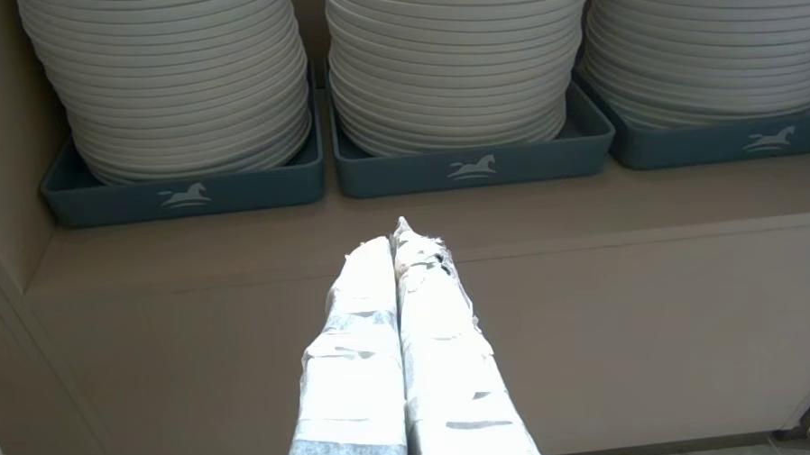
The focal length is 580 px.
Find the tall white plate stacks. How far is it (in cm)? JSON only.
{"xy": [461, 38], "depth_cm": 45.0}
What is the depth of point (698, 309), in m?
0.54
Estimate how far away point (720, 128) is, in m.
0.51
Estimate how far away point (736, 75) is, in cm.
48.9
